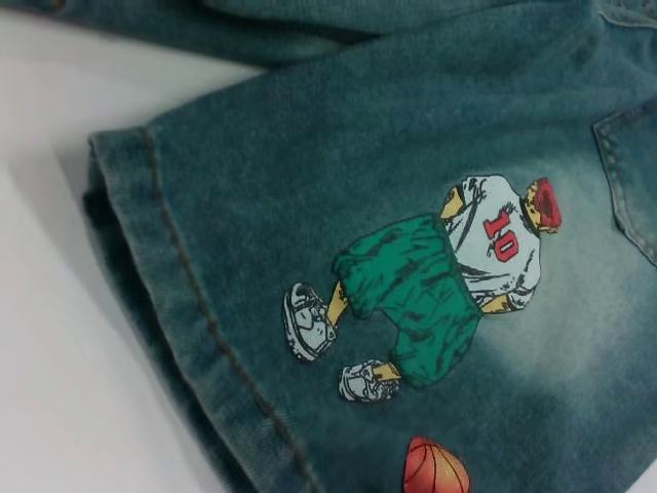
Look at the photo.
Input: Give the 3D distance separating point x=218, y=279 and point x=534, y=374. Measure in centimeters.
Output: 14.5
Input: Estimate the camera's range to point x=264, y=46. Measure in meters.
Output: 0.232
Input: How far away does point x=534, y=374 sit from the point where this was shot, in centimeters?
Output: 26.4
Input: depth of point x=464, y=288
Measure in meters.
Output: 0.257
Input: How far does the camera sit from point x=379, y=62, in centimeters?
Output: 25.3
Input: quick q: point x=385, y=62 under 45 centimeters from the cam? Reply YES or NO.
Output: YES
